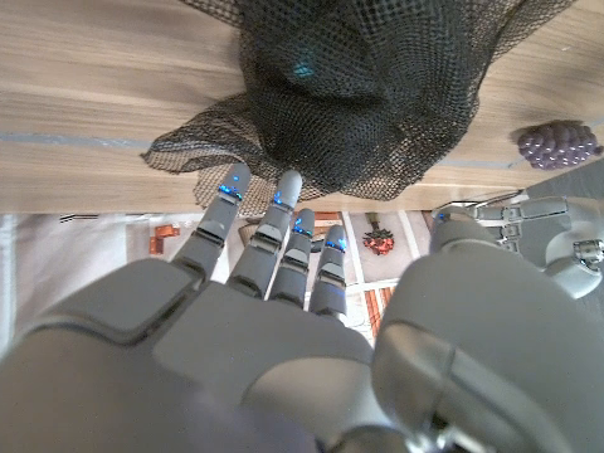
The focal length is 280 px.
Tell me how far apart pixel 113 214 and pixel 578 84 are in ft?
2.498

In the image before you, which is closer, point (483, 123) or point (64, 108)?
point (64, 108)

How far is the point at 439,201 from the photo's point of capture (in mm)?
760

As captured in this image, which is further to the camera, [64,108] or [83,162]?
[83,162]

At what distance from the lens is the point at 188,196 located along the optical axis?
1.707 ft

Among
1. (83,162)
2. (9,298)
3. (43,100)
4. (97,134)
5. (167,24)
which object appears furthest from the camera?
(9,298)

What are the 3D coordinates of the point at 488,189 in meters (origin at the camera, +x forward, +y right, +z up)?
(0.713, 0.470, 0.085)

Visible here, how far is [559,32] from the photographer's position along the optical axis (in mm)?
277

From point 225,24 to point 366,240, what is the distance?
57.6 centimetres

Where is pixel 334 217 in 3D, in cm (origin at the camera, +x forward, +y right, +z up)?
(71.5, 8.1, 2.1)

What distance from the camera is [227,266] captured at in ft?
1.955

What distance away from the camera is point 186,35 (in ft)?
0.755

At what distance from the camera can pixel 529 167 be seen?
1.991ft

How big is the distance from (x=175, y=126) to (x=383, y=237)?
564 millimetres

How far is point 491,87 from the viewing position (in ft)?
1.111

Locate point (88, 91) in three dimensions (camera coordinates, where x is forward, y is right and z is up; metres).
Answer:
(0.268, -0.203, 0.119)

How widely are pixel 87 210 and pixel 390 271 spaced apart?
67.3 centimetres

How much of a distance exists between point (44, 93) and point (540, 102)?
57.6cm

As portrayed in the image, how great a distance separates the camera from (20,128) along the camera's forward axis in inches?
11.93

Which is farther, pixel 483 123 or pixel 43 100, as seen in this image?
pixel 483 123

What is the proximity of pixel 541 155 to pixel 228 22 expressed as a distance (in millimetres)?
482

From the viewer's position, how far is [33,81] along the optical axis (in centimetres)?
25.0

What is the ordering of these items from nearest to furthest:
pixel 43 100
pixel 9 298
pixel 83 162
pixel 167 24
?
pixel 167 24, pixel 43 100, pixel 83 162, pixel 9 298
